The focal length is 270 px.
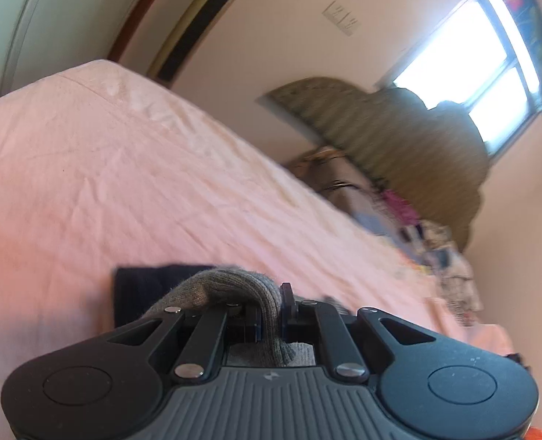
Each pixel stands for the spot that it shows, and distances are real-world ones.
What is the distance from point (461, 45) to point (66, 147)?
182.8 centimetres

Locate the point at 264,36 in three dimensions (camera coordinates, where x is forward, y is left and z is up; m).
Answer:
(1.026, 0.028, 0.817)

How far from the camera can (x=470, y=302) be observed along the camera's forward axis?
4.175ft

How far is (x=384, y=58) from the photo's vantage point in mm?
1123

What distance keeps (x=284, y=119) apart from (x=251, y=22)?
1.685ft

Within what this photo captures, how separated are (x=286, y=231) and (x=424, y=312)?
19.19 inches

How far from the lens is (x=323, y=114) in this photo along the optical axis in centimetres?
127.0

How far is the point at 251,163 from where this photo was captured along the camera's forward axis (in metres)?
0.51

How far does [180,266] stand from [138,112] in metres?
0.26

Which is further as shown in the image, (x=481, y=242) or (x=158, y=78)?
(x=481, y=242)

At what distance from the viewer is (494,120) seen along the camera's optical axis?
1.37m

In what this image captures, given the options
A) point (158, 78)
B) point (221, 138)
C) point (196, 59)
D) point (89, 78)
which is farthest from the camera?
point (196, 59)

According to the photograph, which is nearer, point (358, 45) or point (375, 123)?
point (358, 45)

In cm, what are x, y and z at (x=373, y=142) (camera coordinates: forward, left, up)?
(137.7, -55.4, 42.0)

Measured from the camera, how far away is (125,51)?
99.6 centimetres

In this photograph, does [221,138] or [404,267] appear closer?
[221,138]

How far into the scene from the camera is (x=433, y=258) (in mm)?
1297

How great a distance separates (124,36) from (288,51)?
2.548 ft

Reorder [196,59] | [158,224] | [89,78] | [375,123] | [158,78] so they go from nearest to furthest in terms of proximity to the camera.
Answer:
[158,224]
[89,78]
[158,78]
[196,59]
[375,123]

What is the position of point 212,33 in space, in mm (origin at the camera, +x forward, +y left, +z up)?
(997, 260, 825)

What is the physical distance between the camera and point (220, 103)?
3.983 ft

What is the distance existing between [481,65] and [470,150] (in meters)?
0.59

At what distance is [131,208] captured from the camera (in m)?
0.25
